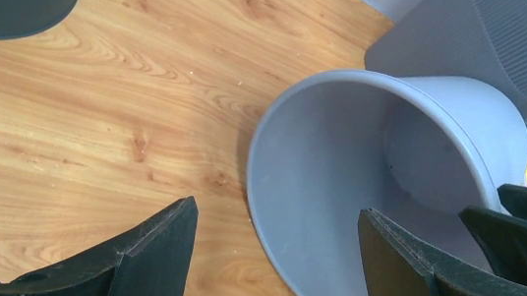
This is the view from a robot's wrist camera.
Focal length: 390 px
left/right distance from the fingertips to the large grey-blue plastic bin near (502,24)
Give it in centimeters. 25.3 centimeters right
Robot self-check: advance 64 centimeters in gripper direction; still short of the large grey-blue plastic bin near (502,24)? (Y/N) N
